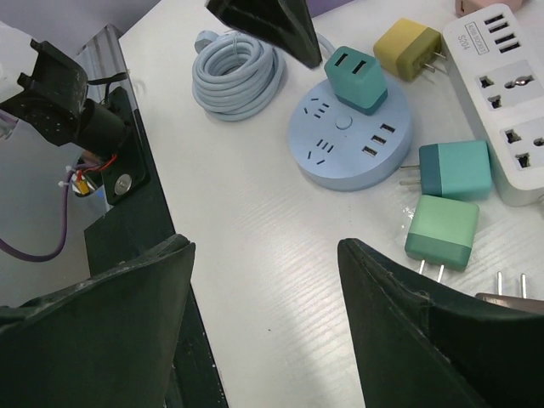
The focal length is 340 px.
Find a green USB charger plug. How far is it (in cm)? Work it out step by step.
Pixel: (456, 169)
Edges: (443, 144), (447, 197)
Apparent span = sqrt((447 - 443)^2 + (197 - 144)^2) = 53 px
Real span ≈ 4.0 cm
Distance = focal length * real span / apparent span = 340 * 4.0 / 53 = 25.7 cm
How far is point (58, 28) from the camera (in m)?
0.595
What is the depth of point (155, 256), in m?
0.112
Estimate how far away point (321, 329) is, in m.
0.269
